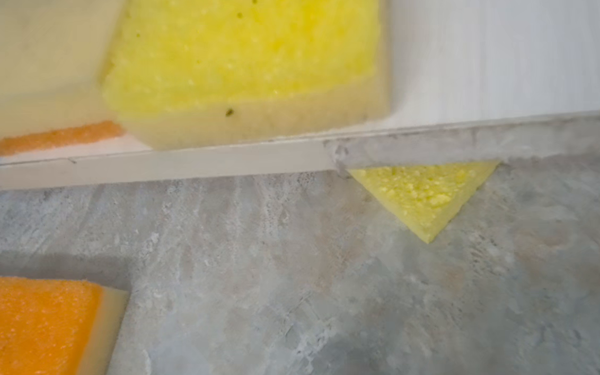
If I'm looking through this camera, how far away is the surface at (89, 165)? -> Looks like 0.125 meters.
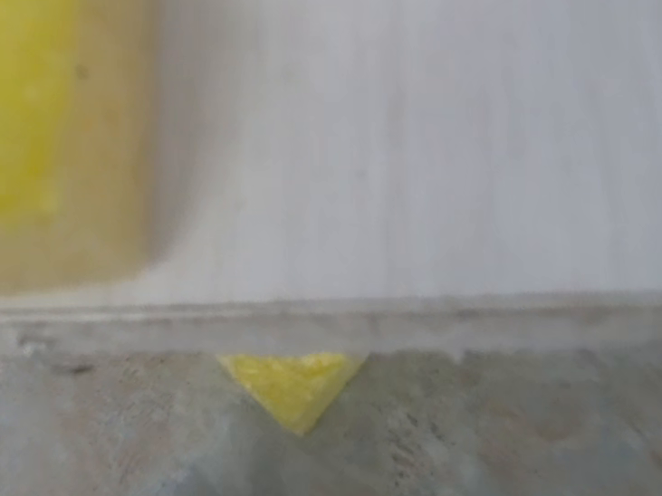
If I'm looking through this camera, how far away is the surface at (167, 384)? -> Looks like 0.116 meters.
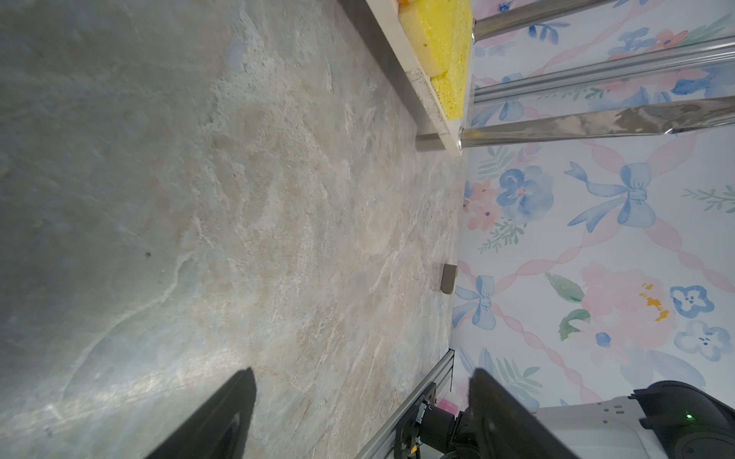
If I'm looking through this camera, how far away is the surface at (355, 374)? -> Looks like 0.304 meters.
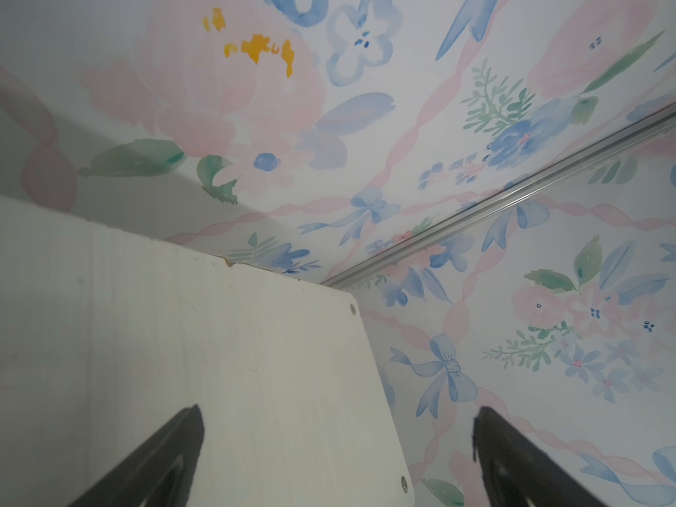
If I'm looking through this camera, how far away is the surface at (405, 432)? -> Looks like 0.675 meters.
